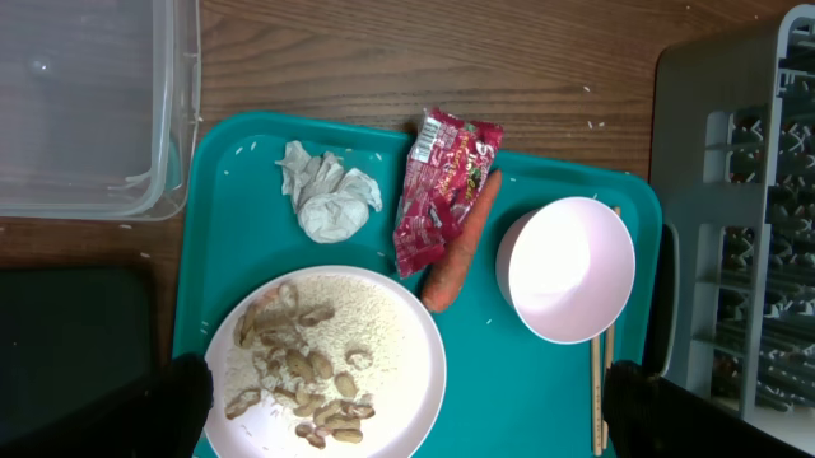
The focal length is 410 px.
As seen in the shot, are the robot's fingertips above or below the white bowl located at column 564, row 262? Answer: In the shot, the robot's fingertips are below the white bowl located at column 564, row 262.
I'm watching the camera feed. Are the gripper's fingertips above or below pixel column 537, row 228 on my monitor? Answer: The gripper's fingertips appear below pixel column 537, row 228 in the picture.
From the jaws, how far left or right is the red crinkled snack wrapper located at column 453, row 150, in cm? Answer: 3.5cm to the right, more or less.
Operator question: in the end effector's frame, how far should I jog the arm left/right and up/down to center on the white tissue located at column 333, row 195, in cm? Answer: Move the gripper 5.4cm to the left and 3.6cm down.
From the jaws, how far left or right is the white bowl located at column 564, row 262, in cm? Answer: 14.5cm to the right, more or less.
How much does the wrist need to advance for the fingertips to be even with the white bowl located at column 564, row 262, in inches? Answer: About 10.2in.
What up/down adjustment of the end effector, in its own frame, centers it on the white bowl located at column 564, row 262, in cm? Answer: For the arm to point straight at the white bowl located at column 564, row 262, its up/down shift in the gripper's own frame is 12.2cm down.
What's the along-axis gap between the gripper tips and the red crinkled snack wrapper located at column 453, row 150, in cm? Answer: Around 24.1cm forward.
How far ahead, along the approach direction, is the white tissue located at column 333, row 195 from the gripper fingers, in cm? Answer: About 20.7cm along the axis.
